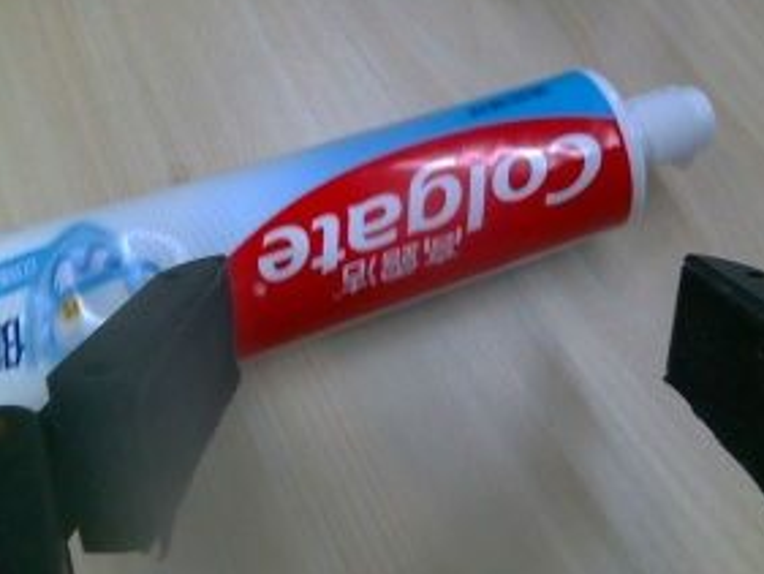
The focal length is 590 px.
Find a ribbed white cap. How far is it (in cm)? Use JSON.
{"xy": [670, 112], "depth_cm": 13.7}
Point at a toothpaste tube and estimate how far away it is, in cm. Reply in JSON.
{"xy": [357, 224], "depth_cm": 11.8}
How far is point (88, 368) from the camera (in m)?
0.064
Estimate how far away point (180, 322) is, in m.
0.074
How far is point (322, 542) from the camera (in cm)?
12.6
